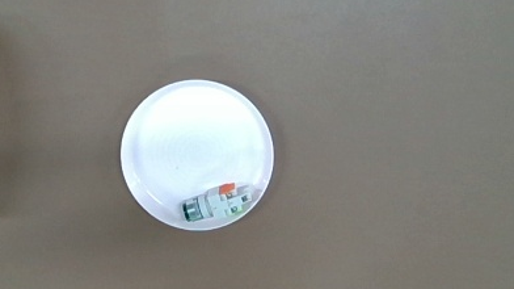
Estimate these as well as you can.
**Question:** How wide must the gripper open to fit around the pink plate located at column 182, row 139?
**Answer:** Roughly 7.2 inches.

